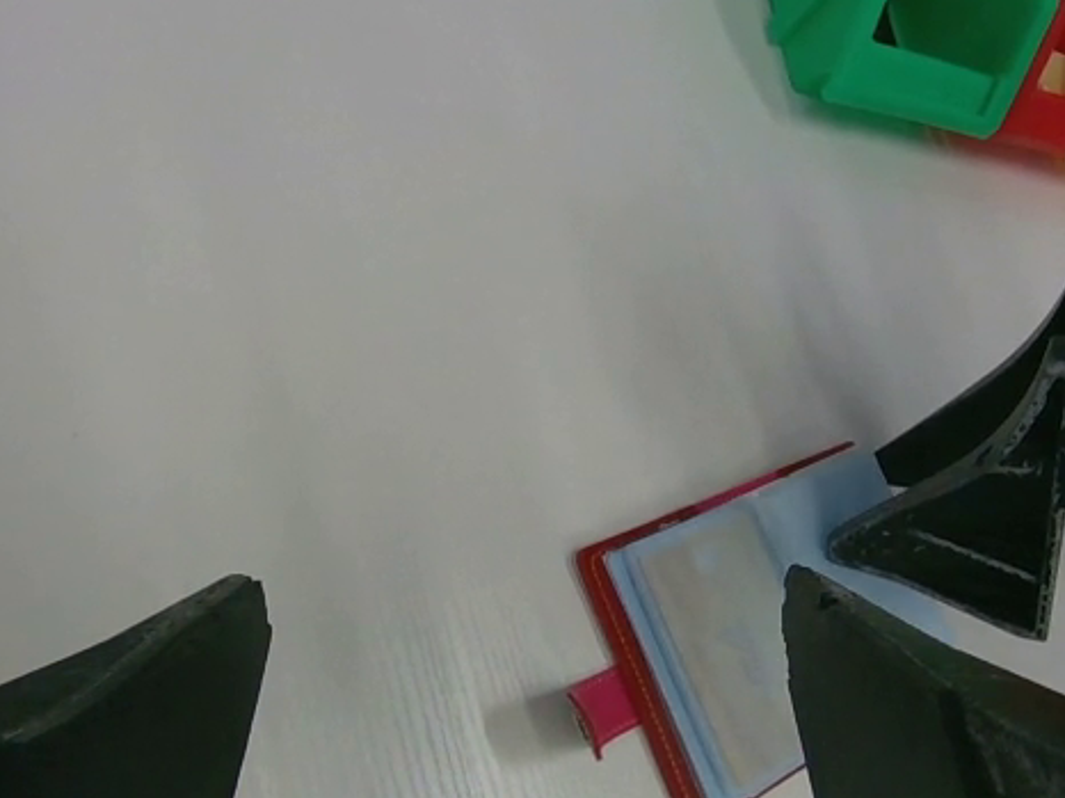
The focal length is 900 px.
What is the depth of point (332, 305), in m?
0.301
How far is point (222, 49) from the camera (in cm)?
31.2
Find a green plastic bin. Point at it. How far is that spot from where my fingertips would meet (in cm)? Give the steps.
Where the fingertips would meet: at (520, 594), depth ≈ 14.9 cm
Green plastic bin: at (917, 26), depth ≈ 50.6 cm
Forward = object depth - fingertip depth = 50.6 - 14.9 = 35.7 cm
Right of the fingertips ≈ 23.0 cm
Down from the fingertips ≈ -27.9 cm
Distance = √(forward² + right² + down²) = √(35.7² + 23.0² + (-27.9)²) = 50.8 cm
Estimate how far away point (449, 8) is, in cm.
36.6
